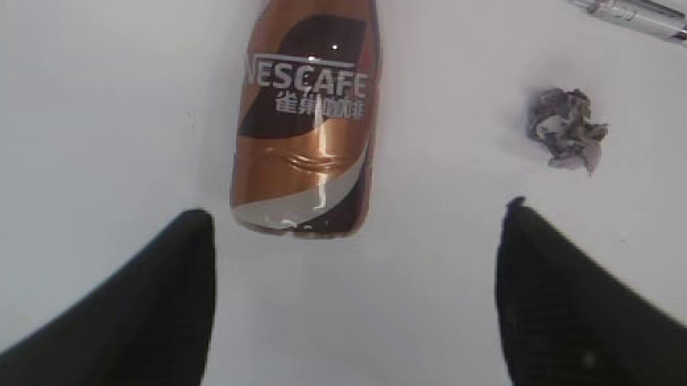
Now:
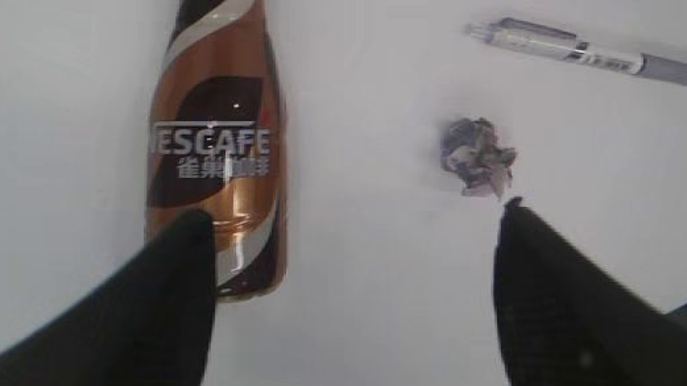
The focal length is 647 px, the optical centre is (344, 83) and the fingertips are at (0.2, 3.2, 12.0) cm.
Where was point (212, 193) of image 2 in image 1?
[306, 130]
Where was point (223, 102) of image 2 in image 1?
[322, 42]
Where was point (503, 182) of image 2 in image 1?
[595, 157]
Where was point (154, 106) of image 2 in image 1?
[254, 38]
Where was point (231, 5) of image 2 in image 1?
out of view
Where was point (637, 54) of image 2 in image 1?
out of view
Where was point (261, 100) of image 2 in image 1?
[362, 44]
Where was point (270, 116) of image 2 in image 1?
[369, 61]
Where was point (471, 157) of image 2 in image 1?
[562, 128]
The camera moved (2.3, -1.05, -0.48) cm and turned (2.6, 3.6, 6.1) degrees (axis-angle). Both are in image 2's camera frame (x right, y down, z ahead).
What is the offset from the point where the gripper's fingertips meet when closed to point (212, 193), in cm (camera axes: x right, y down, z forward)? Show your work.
Same point in image 1: (306, 130)
Lens distortion: small
With the camera's turn undone = (306, 130) rotated by (-2.6, -3.6, -6.1) degrees = (272, 166)
Disparity in x = 272 − 212 = 60 px
Pixels from centre = 272 − 344 = -72 px
Depth = (focal length × move right − pixels from centre × move ahead) / disparity = (647 × 2.3 − (-72) × (-0.48)) / 60 = (1488.1 − 34.56) / 60 = 1453.54 / 60 = 24.2 cm
Right of the camera = (x − centre x) × depth / focal length = (212 − 344) × 24.2 / 647 = -4.9 cm
Down from the camera = (y − centre y) × depth / focal length = (193 − 83) × 24.2 / 647 = 4.1 cm
From the fingertips = (right, down, depth) − fingertips = (-4.9, 4.1, 24.2) − (0.2, 3.2, 12.0) = (-5.1, 0.9, 12.2) cm
Between the fingers? no
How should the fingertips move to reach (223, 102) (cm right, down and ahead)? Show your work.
Same point in image 1: (322, 42)
Lens distortion: small
With the camera's turn undone = (322, 42) rotated by (-2.6, -3.6, -6.1) degrees = (279, 76)
Disparity in x = 279 − 223 = 56 px
Pixels from centre = 279 − 344 = -65 px
Depth = (focal length × move right − pixels from centre × move ahead) / disparity = (647 × 2.3 − (-65) × (-0.48)) / 56 = (1488.1 − 31.2) / 56 = 1456.9 / 56 = 26.0 cm
Right of the camera = (x − centre x) × depth / focal length = (223 − 344) × 26.0 / 647 = -4.9 cm
Down from the camera = (y − centre y) × depth / focal length = (102 − 83) × 26.0 / 647 = 0.8 cm
From the fingertips = (right, down, depth) − fingertips = (-4.9, 0.8, 26.0) − (0.2, 3.2, 12.0) = (-5.1, -2.4, 14.0) cm
Between the fingers? no
